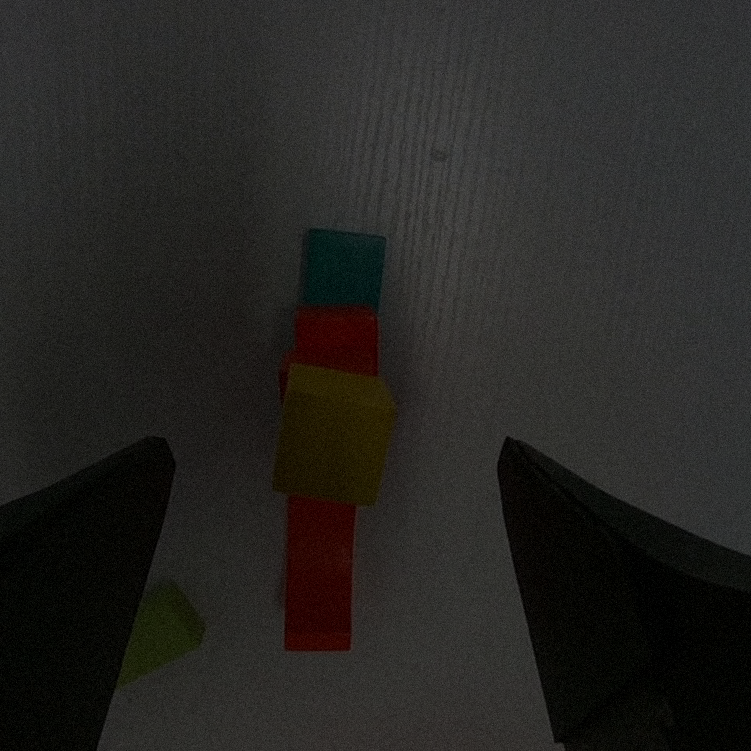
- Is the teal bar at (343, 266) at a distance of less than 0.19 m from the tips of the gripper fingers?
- yes
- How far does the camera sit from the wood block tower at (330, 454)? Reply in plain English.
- Approximately 0.141 m.
